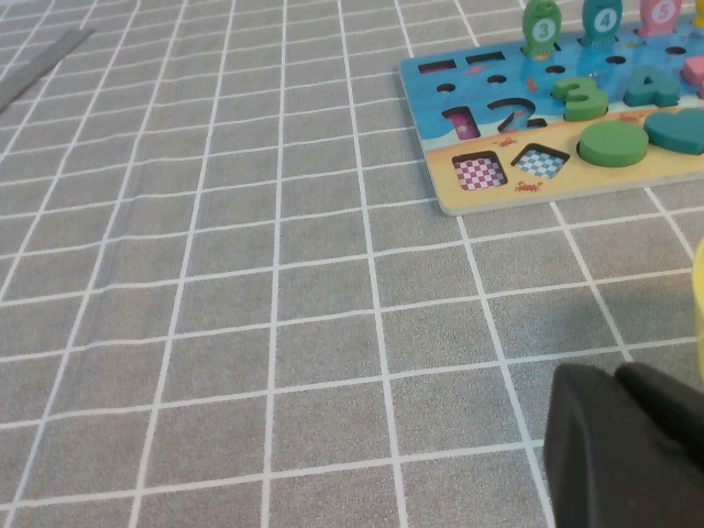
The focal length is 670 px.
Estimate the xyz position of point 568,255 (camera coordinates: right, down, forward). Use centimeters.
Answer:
(9.8, -0.7, 30.8)

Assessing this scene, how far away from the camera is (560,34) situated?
46.8 centimetres

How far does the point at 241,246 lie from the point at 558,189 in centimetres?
16.5

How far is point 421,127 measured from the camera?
40.2cm

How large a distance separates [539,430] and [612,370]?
0.131 feet

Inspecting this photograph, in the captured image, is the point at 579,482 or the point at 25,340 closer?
the point at 579,482

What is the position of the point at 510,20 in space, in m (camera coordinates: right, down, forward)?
(0.118, -0.190, 0.509)

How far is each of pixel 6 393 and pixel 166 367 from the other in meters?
0.073

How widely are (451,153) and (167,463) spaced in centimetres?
22.2

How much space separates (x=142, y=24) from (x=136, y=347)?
0.415 meters

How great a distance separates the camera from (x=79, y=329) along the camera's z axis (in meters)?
0.323

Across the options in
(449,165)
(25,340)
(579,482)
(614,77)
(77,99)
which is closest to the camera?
(579,482)

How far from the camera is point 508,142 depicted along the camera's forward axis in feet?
1.233

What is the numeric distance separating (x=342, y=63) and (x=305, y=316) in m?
0.261

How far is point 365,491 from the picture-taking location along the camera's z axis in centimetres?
23.6

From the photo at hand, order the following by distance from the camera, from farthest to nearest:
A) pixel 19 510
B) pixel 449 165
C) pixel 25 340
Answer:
pixel 449 165 → pixel 25 340 → pixel 19 510

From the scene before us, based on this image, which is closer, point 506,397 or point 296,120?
point 506,397

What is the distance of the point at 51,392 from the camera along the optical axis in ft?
0.970

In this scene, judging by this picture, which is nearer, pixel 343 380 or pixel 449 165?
pixel 343 380

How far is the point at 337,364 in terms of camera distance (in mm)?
282

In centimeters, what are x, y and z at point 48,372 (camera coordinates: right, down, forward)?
(-13.8, 4.6, 30.5)

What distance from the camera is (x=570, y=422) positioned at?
0.339 feet

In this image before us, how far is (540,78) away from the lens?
16.74 inches
